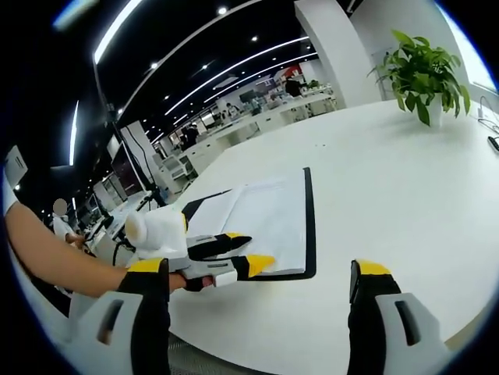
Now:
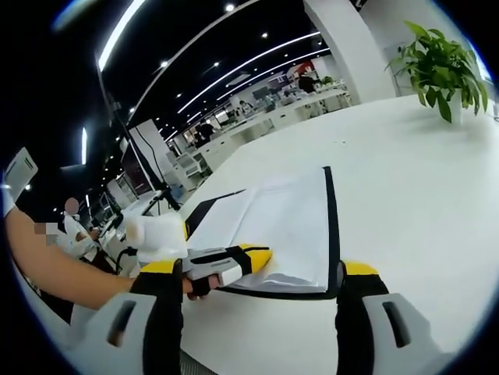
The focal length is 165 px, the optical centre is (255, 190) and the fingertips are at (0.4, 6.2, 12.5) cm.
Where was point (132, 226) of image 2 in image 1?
[133, 222]
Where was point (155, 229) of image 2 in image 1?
[156, 225]
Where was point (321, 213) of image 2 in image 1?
[300, 210]
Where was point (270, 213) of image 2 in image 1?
[254, 211]
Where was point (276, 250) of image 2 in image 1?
[259, 243]
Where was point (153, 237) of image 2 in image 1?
[155, 234]
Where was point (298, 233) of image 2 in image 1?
[279, 228]
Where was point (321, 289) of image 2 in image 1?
[300, 270]
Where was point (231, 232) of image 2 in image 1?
[219, 228]
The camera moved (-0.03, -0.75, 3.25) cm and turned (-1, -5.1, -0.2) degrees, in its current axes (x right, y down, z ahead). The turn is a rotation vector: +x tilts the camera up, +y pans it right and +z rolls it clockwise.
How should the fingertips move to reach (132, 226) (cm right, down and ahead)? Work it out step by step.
Match in image 1: (133, 222)
Lens distortion: large, but it mostly cancels out here
Without the rotation = (133, 222) rotated by (1, 5.1, 0.2) degrees = (155, 217)
Parallax in x = 155 - 132 = 23 px
Pixels from centre = 155 - 255 = -100 px
Depth = (focal length * move right - pixels from centre * move ahead) / parallax = (165 * (-0.03) - (-100) * 3.25) / 23 = (-4.95 - (-325)) / 23 = 320.05 / 23 = 13.9 cm
Right of the camera ≈ -13.4 cm
Down from the camera ≈ 3.8 cm
Offset = (right, down, depth) - fingertips = (-13.4, 3.8, 13.9) - (0.4, 6.2, 12.5) = (-13.8, -2.4, 1.4) cm
Between the fingers? no
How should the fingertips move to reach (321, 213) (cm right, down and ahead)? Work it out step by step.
Match in image 1: (300, 210)
Lens distortion: small
Without the rotation = (300, 210) rotated by (1, 5.1, 0.2) degrees = (316, 208)
Parallax in x = 316 - 321 = -5 px, too small to triangulate
Estimated depth ≈ 26.6 cm
Right of the camera ≈ 11.3 cm
Down from the camera ≈ 3.9 cm
Offset = (right, down, depth) - fingertips = (11.3, 3.9, 26.6) - (0.4, 6.2, 12.5) = (10.9, -2.3, 14.1) cm
Between the fingers? no
